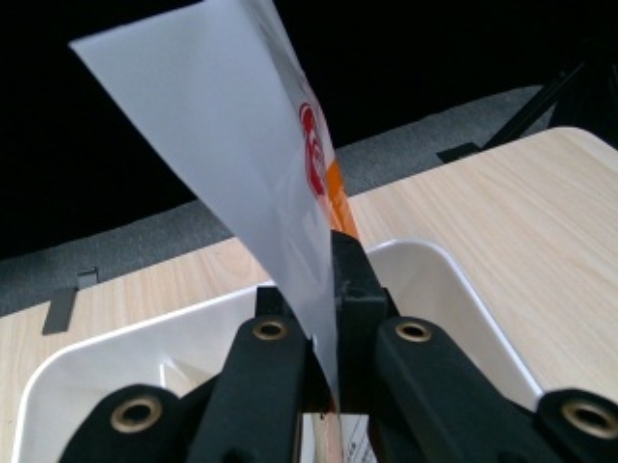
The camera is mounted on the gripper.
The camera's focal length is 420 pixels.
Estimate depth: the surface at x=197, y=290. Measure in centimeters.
34.9
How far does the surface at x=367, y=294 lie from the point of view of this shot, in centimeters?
7.8
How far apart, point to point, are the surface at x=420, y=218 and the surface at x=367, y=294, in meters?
0.306
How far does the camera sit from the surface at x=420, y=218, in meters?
0.372
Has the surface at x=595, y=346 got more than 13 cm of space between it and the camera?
yes
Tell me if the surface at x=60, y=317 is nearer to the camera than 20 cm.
no
